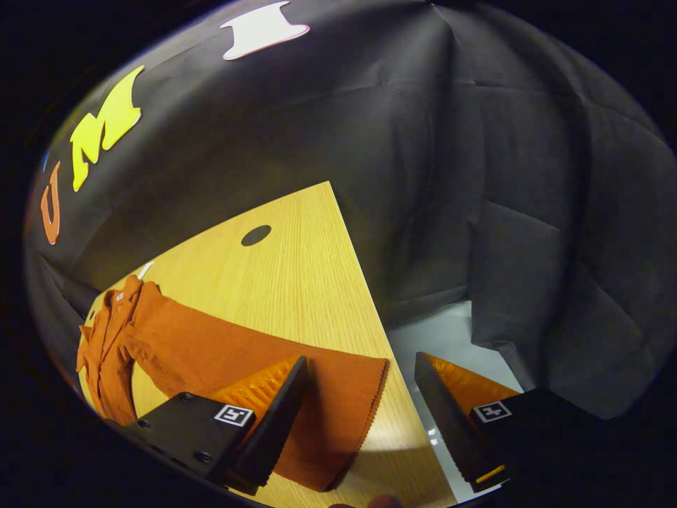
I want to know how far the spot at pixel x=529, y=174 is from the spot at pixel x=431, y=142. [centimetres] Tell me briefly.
24.5 cm or so.

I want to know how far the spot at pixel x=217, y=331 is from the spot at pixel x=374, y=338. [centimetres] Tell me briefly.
16.3 cm or so.

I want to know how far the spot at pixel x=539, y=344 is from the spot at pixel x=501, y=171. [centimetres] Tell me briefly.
58.5 cm or so.

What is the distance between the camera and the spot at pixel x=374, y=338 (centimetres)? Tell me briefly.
The camera is 15.5 cm from the spot at pixel x=374, y=338.

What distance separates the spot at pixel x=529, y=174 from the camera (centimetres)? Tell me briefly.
Approximately 34.1 cm.

